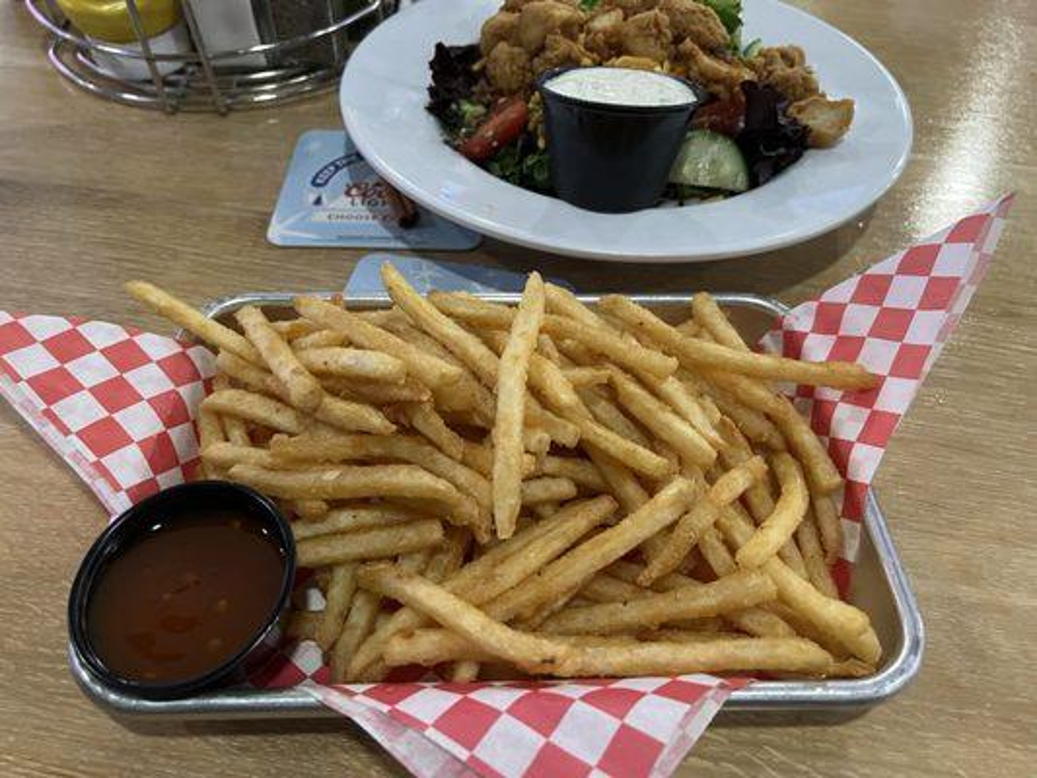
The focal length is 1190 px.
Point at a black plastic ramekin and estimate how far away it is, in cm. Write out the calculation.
Location: (137, 530)
Opposite edges: (90, 671), (273, 502)
Size in pixels = sqrt((273 - 90)**2 + (671 - 502)**2) = 249 px
Actual size ~ 7.5 cm
Depth = focal length * actual size / size in pixels = 1190 * 7.5 / 249 = 35.8 cm
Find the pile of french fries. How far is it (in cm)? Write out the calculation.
Location: (536, 487)
Opposite edges: (127, 288), (833, 557)
Size in pixels = sqrt((833 - 127)**2 + (557 - 288)**2) = 756 px
Actual size ~ 23.0 cm
Depth = focal length * actual size / size in pixels = 1190 * 23.0 / 756 = 36.2 cm
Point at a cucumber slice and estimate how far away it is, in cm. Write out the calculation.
Location: (711, 162)
Opposite edges: (678, 154), (748, 174)
Size in pixels = sqrt((748 - 678)**2 + (174 - 154)**2) = 73 px
Actual size ~ 3.4 cm
Depth = focal length * actual size / size in pixels = 1190 * 3.4 / 73 = 55.4 cm
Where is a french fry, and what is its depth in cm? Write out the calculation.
Location: (699, 658)
Opposite edges: (561, 662), (831, 656)
Size in pixels = sqrt((831 - 561)**2 + (662 - 656)**2) = 270 px
Actual size ~ 7.5 cm
Depth = focal length * actual size / size in pixels = 1190 * 7.5 / 270 = 33.1 cm
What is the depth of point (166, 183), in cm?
58.3
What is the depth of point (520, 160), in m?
0.576
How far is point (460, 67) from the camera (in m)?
0.620
